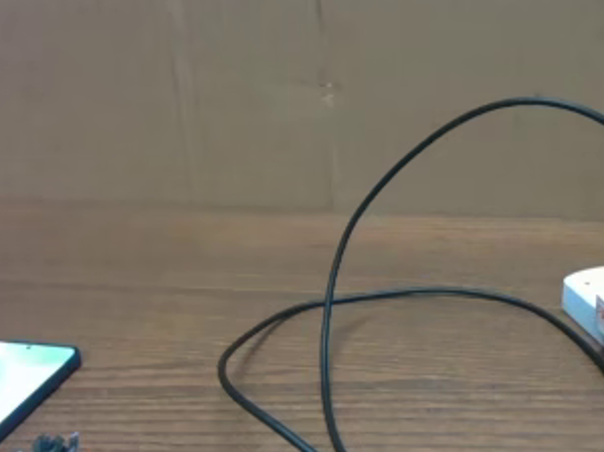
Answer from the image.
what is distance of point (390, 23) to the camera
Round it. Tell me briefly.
Looking through the camera, point (390, 23) is about 57 cm away.
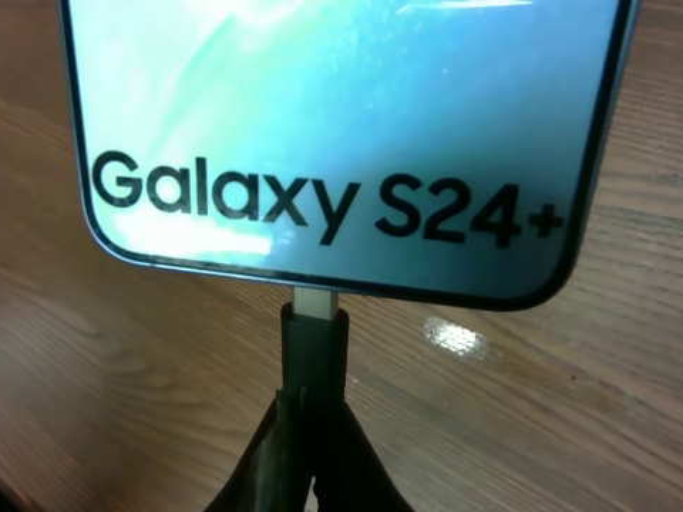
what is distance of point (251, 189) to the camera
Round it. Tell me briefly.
Looking through the camera, point (251, 189) is about 7 cm away.
